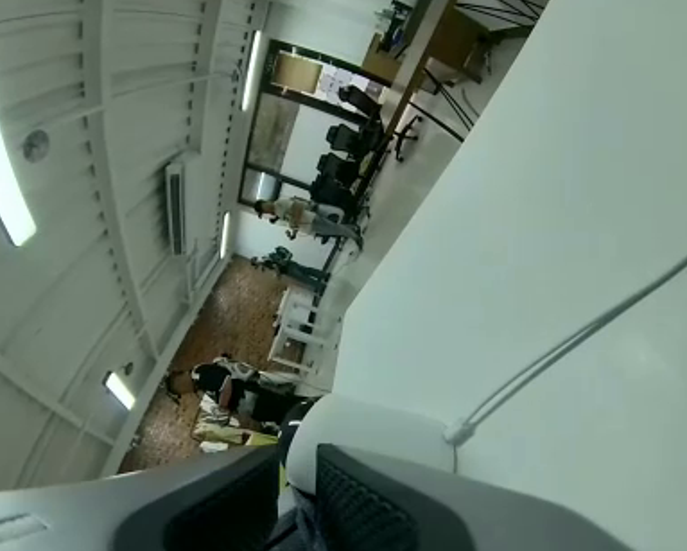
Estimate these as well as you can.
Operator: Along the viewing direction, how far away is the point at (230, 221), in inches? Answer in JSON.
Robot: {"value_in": 183.5}
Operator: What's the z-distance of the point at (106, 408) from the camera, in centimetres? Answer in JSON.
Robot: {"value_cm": 281.3}
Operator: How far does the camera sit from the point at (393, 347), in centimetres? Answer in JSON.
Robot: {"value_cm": 31.7}
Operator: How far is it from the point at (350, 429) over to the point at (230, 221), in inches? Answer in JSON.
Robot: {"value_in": 199.5}
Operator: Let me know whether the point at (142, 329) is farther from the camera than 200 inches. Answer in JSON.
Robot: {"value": false}
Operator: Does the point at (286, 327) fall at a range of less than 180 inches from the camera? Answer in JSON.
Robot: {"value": true}
